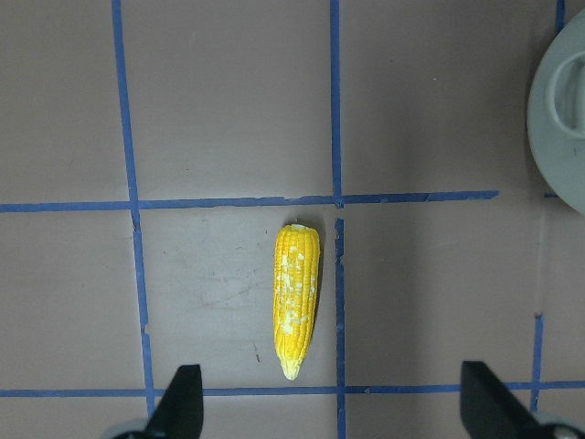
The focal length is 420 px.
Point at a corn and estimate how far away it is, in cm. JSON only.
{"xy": [297, 302], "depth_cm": 45.1}
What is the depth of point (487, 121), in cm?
46.6
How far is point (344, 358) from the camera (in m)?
0.513
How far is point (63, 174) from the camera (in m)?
0.484
